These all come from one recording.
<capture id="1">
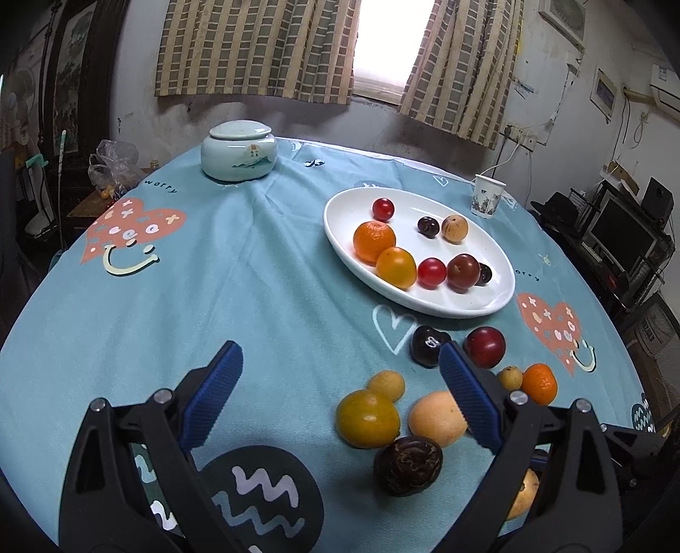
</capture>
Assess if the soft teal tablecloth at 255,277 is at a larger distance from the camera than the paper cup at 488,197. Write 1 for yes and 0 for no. 0
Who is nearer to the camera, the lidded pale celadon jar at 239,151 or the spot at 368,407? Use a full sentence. Between the lidded pale celadon jar at 239,151 and the spot at 368,407, the one more in the foreground is the spot at 368,407.
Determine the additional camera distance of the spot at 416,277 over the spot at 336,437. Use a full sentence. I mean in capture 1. The offset in depth of the spot at 416,277 relative to the spot at 336,437 is 10.6 cm.
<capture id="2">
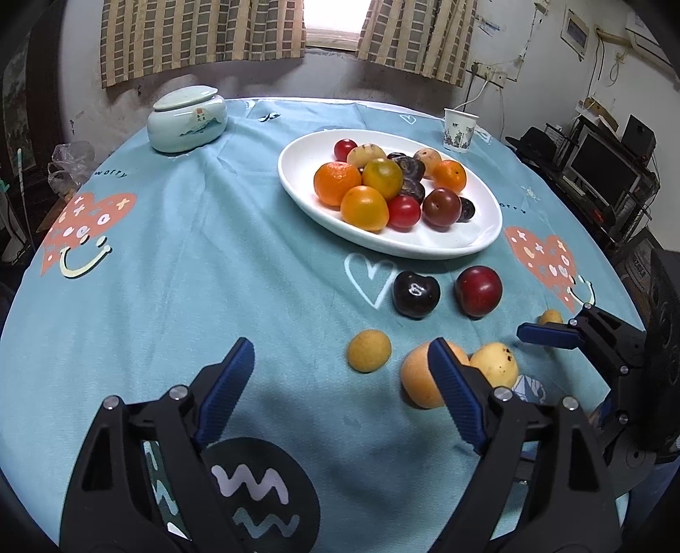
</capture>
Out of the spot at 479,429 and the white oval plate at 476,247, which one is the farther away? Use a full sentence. For the spot at 479,429 versus the white oval plate at 476,247, the deeper object is the white oval plate at 476,247.
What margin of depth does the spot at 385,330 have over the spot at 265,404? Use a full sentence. Relative to the camera, the spot at 385,330 is deeper than the spot at 265,404 by 4.5 cm.
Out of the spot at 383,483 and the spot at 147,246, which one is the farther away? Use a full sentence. Between the spot at 383,483 and the spot at 147,246, the one lying at greater depth is the spot at 147,246.
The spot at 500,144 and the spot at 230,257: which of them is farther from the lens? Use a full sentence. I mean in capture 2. Seen from the camera, of the spot at 500,144 and the spot at 230,257 the further one is the spot at 500,144.
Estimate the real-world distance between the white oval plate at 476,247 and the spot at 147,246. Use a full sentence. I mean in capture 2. The distance from the white oval plate at 476,247 to the spot at 147,246 is 28.6 cm.
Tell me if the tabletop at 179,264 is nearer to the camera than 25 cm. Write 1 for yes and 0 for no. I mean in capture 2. 1
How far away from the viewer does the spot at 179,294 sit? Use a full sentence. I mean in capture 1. The distance from the camera to the spot at 179,294 is 19.9 cm.
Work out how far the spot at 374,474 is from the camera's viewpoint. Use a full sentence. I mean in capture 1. The z-distance from the camera to the spot at 374,474 is 12.7 cm.
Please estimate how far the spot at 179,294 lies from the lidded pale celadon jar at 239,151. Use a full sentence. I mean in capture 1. From the spot at 179,294 to the lidded pale celadon jar at 239,151 it is 25.2 cm.
